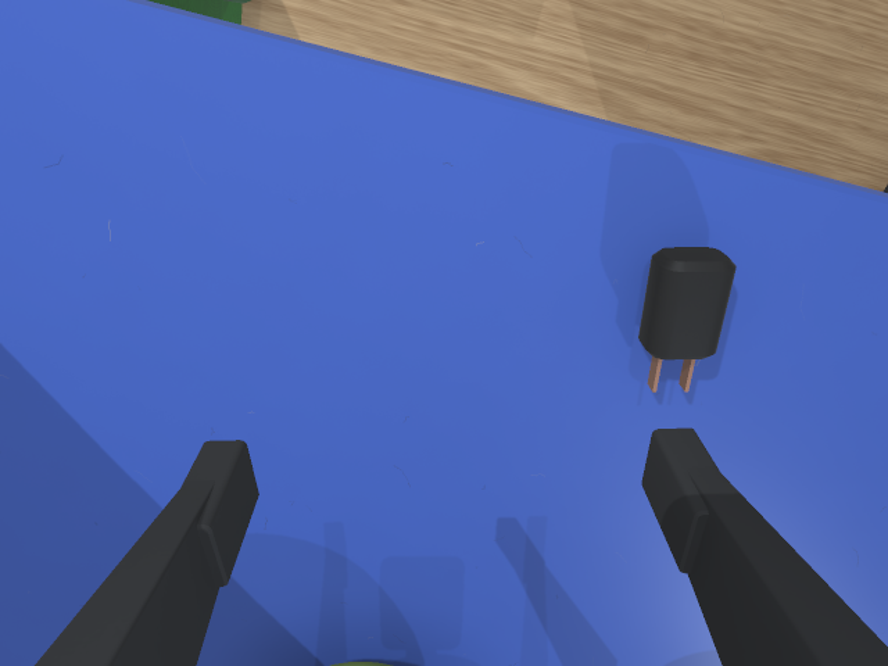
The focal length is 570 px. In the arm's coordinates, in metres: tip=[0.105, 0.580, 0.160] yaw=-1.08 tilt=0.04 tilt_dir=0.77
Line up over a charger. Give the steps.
Charger: pixel (684, 307)
Spot straight below the gripper: (445, 267)
Offset right in the picture: about 0.084 m
Offset up in the picture: about -0.009 m
Picture right, in the arm's axes = (cos(yaw), sin(yaw)) = (cos(-1.08), sin(-1.08)) = (0.471, -0.882)
Picture up, in the arm's axes = (-sin(yaw), cos(yaw)) = (0.882, 0.471)
Move = offset right * picture right + offset up * picture up = 0.084 * (0.471, -0.882) + (-0.009) * (0.882, 0.471) = (0.032, -0.078) m
Goal = tip + move = (0.105, 0.580) + (0.032, -0.078) = (0.137, 0.502) m
Length of the move = sqrt(0.032^2 + (-0.078)^2) = 0.084 m
Lined up before moving (within 0.02 m)? 0.084 >= 0.02, so no
